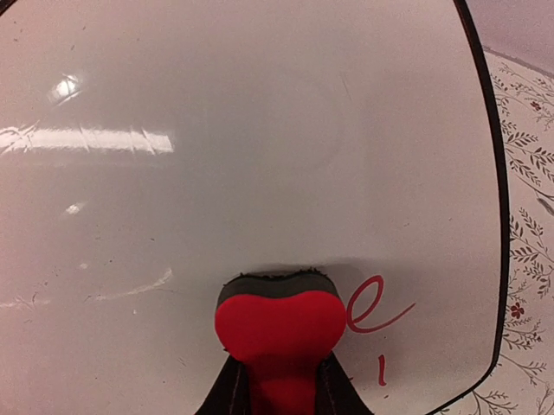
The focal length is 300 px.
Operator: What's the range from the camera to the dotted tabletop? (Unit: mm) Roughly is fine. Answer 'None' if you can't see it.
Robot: None
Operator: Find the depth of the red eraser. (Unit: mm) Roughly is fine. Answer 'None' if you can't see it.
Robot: That's 76 mm.
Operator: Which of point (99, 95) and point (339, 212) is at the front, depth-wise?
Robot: Point (99, 95) is closer.
